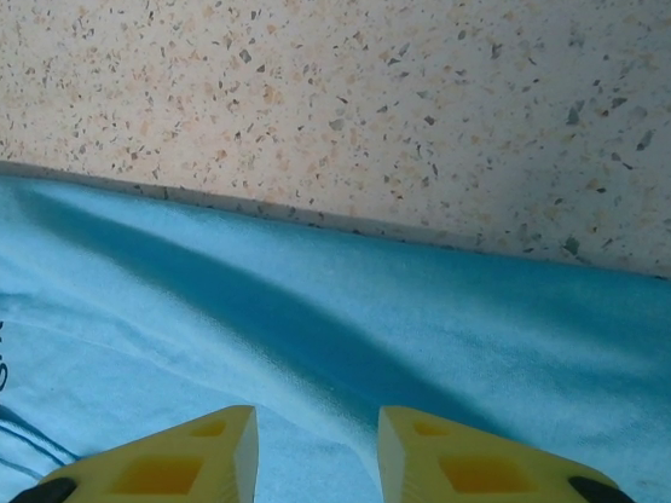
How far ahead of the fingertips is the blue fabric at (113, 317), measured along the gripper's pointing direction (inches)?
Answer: Approximately 3.3 inches
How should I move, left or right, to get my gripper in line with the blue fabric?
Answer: Left
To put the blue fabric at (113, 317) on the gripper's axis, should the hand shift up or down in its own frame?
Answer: Down
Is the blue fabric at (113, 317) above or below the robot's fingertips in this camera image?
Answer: Above
